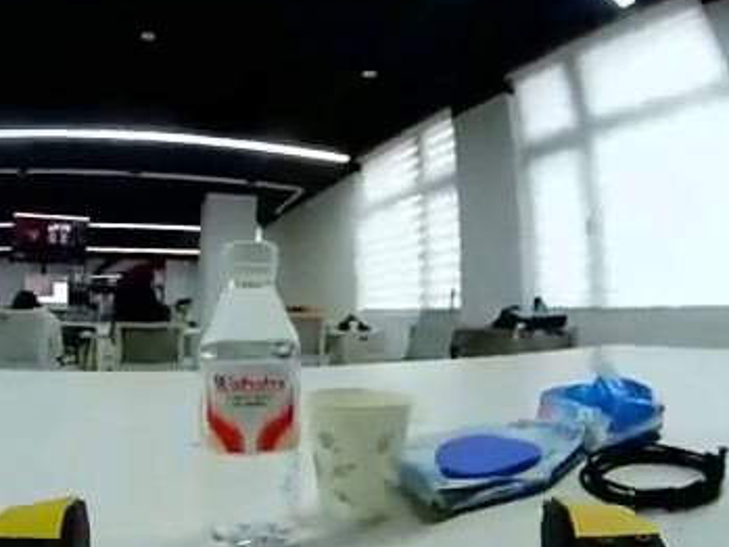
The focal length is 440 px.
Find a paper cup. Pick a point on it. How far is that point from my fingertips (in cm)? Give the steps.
Where the fingertips would meet: at (318, 468), depth: about 12.4 cm
Paper cup: at (356, 426), depth: about 26.6 cm
Ahead = object depth - fingertip depth = 26.6 - 12.4 = 14.2 cm
Right of the fingertips: about 2.0 cm
Down from the fingertips: about 2.9 cm
Total distance = sqrt(ahead^2 + right^2 + down^2) = sqrt(14.2^2 + 2.0^2 + 2.9^2) = 14.6 cm
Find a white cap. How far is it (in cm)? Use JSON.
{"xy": [253, 259], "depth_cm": 24.8}
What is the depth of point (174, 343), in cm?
262.8
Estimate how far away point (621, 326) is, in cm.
206.4
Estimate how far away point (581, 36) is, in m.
2.200
